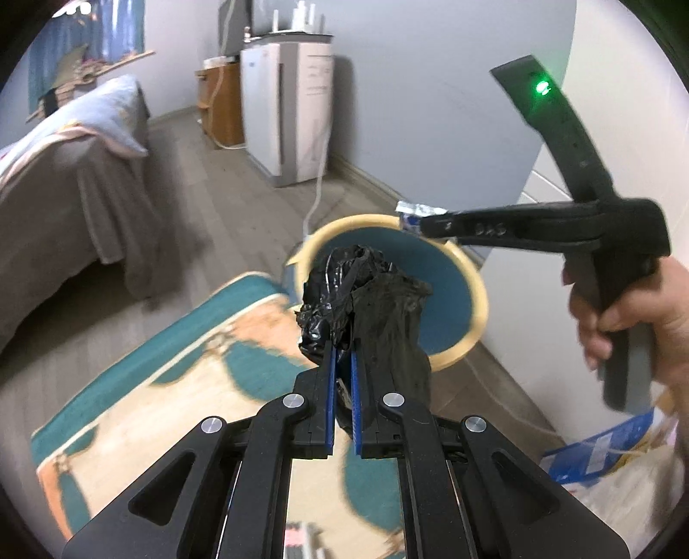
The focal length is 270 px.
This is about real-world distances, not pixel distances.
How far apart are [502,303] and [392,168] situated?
56.5 centimetres

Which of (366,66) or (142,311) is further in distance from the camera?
(366,66)

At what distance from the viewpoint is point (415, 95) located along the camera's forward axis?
59.2cm

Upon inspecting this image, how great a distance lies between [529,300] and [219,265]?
0.751 m

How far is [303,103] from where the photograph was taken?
0.753m

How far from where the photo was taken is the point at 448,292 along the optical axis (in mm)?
404

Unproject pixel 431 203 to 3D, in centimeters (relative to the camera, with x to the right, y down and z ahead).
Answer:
(26.1, -24.3, 74.7)

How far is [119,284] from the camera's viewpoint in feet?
1.932

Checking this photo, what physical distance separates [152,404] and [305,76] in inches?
37.52

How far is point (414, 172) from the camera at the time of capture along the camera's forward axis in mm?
745

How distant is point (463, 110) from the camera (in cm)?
50.9

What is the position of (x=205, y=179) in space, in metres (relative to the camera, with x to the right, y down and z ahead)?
(-0.627, -0.471, 1.004)

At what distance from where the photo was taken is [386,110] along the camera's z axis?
70.5cm

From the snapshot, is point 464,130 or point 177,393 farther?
point 464,130

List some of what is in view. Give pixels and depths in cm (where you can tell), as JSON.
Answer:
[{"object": "crumpled black plastic bag", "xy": [366, 301]}, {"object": "yellow-rimmed teal bin", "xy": [473, 293], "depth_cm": 34.1}]

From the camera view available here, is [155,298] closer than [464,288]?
No

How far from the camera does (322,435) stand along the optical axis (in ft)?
0.220

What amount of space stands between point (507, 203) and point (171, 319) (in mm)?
874
